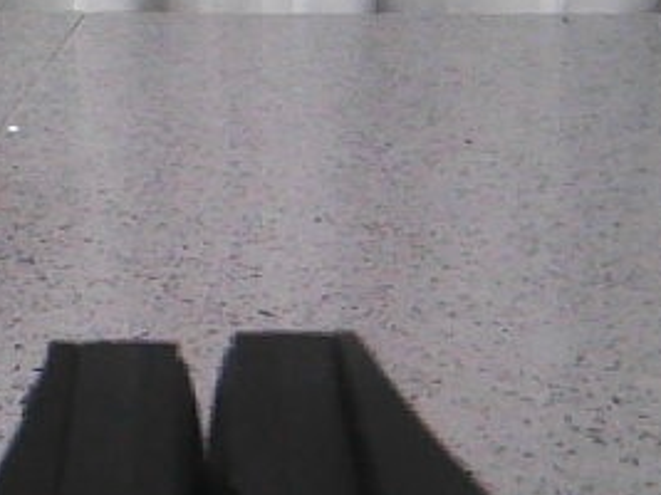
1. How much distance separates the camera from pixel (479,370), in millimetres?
That's 364mm.
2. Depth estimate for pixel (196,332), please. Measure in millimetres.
Close to 374mm.
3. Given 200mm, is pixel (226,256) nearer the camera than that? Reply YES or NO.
NO
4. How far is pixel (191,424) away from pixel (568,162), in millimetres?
That's roughly 429mm.
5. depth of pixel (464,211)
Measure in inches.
Roughly 18.2in from the viewpoint.
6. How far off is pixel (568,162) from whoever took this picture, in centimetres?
I'd say 51.0cm.
